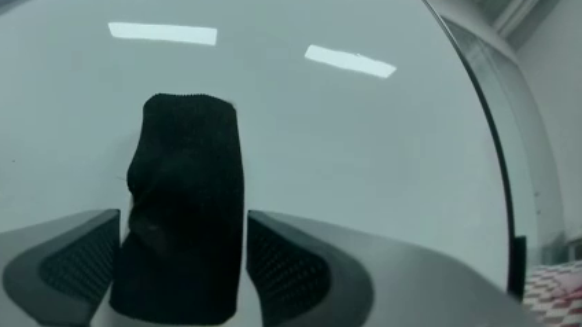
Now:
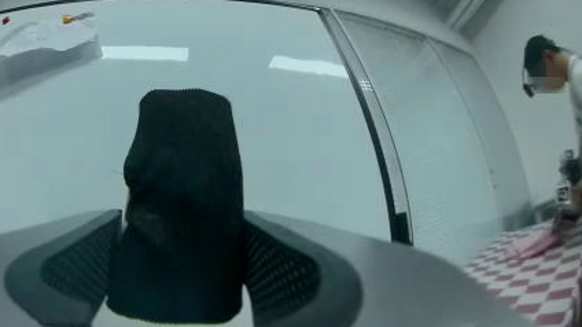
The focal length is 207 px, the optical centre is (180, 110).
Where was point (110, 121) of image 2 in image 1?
[77, 47]
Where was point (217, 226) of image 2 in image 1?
on the gripper
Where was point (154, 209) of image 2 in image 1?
on the gripper
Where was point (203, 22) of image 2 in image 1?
out of view
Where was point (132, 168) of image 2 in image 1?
on the gripper
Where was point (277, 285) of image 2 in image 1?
on the gripper
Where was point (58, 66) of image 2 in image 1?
out of view
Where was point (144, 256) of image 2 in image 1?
on the gripper
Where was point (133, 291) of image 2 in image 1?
on the gripper
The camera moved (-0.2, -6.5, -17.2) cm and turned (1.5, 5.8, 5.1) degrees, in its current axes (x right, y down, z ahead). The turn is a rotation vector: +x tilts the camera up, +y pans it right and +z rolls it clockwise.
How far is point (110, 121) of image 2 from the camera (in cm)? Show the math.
Same point in image 1: (77, 47)
Lens distortion: too large to triangulate
Estimated depth ≈ 34.5 cm
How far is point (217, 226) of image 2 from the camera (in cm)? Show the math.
Same point in image 1: it moves with the camera, so can't triangulate
Estimated depth ≈ 8.8 cm
